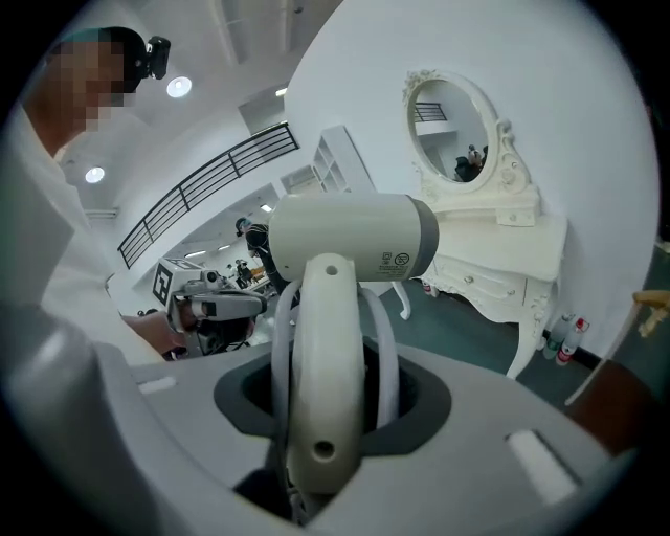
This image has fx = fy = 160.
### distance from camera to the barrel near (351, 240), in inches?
The depth is 4.4 in.

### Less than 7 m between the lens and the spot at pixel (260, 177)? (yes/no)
Yes

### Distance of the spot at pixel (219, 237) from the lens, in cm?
Somewhere near 495.2 cm.

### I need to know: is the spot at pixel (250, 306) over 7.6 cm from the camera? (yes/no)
Yes

